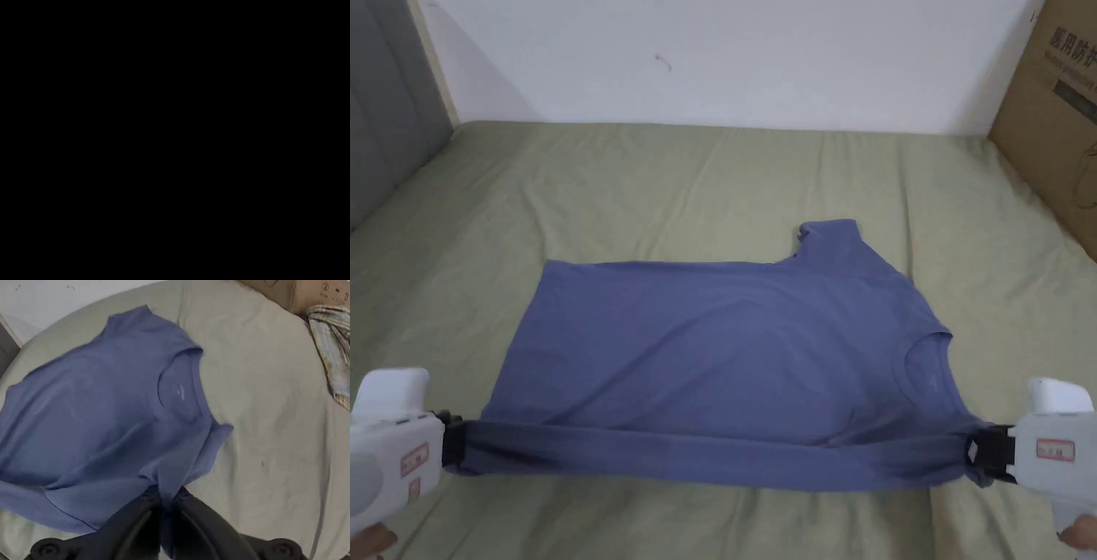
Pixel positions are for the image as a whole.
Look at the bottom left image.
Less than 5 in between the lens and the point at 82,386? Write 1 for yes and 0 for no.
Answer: 0
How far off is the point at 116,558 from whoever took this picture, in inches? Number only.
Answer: 1.6
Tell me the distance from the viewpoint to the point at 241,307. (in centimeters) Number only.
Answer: 39.1
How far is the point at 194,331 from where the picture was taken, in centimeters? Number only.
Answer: 33.5
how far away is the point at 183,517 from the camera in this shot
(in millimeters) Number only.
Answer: 72
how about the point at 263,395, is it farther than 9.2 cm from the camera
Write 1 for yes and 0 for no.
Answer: 1
